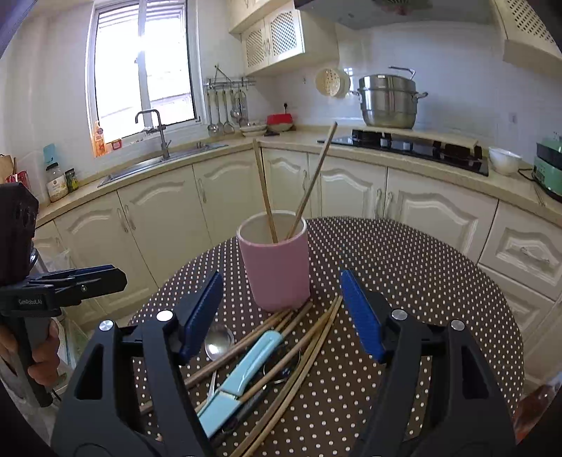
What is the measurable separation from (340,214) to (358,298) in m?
0.873

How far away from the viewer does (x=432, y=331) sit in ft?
0.208

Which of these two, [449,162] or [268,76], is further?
[268,76]

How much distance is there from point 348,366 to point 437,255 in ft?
0.877

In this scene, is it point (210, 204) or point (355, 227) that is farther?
point (210, 204)

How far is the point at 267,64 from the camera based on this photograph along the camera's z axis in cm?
127.2

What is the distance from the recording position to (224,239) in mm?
1325

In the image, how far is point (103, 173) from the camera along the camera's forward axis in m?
1.127

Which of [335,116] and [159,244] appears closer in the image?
[159,244]

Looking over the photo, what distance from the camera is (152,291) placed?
43.55 inches

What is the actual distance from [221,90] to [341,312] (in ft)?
5.839

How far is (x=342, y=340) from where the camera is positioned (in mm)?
224

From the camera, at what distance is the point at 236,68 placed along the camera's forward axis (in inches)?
58.20

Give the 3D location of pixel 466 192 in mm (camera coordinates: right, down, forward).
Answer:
(541, -77, 464)

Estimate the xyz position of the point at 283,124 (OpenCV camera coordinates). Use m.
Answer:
(0.005, -0.758, 1.634)

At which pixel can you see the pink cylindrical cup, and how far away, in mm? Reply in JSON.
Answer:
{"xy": [276, 267], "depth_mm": 234}

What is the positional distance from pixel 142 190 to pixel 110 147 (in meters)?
0.697

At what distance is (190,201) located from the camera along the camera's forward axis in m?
1.114
